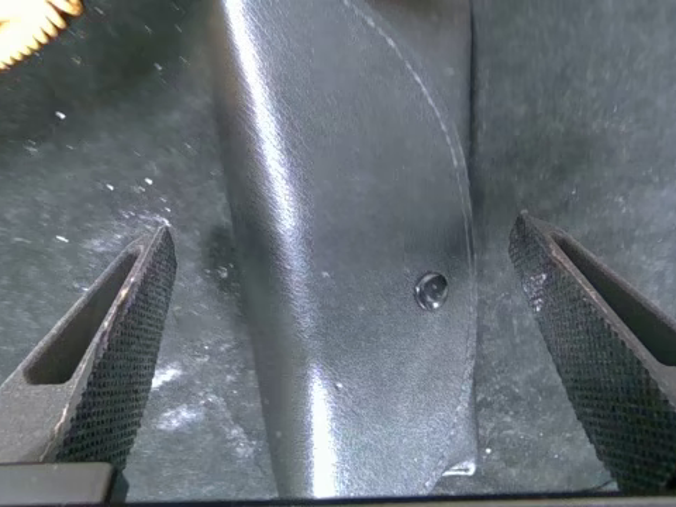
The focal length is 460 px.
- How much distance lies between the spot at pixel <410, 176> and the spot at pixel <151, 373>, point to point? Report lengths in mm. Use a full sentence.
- The straight-line distance between the spot at pixel <410, 176> and the spot at pixel <151, 373> is 77 mm.
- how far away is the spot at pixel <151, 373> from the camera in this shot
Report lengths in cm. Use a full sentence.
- The distance from the camera to the spot at pixel <151, 373> is 10.2 cm.
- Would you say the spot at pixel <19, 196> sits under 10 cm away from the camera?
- nope
